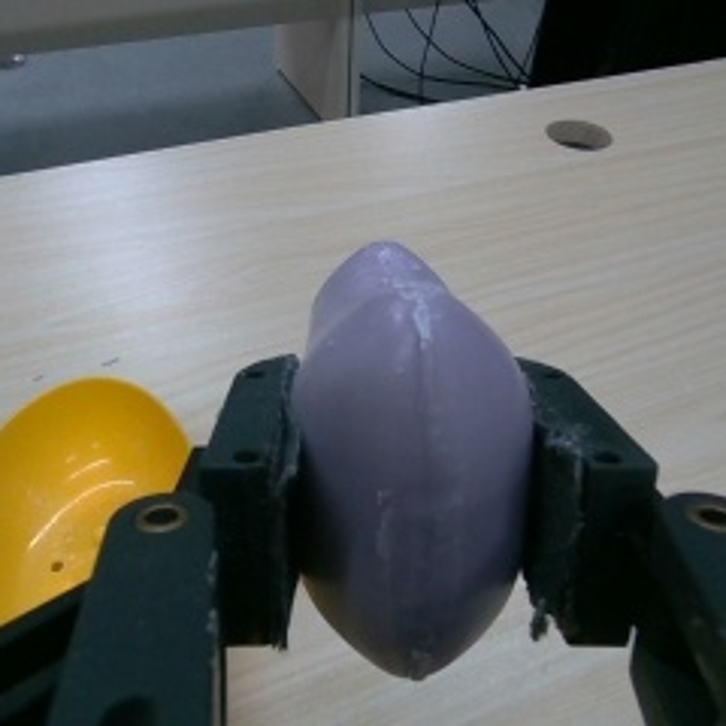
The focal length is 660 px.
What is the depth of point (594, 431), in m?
0.08
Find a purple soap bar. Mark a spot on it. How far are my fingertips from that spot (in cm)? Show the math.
Where the fingertips would meet: at (401, 406), depth: about 11.4 cm
Purple soap bar: at (409, 391), depth: about 7.8 cm
Forward = object depth - fingertip depth = 7.8 - 11.4 = -3.6 cm
Right of the fingertips: about -0.2 cm
Down from the fingertips: about -0.4 cm
Straight-line distance = sqrt(forward^2 + right^2 + down^2) = sqrt((-3.6)^2 + (-0.2)^2 + (-0.4)^2) = 3.6 cm
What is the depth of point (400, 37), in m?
2.34
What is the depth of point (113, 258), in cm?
38.2
